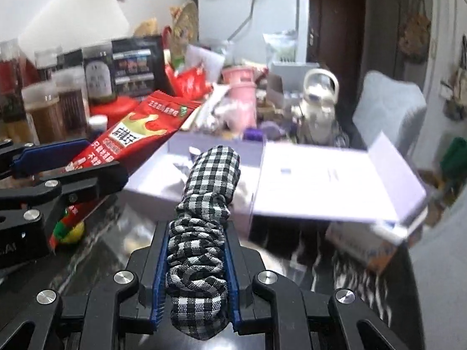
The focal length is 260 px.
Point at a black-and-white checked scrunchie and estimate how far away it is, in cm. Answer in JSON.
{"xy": [195, 279], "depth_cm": 8.8}
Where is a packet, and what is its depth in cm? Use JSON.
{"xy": [129, 142], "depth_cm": 15.6}
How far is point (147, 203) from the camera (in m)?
0.399
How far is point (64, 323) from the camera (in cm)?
6.0
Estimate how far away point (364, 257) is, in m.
0.304
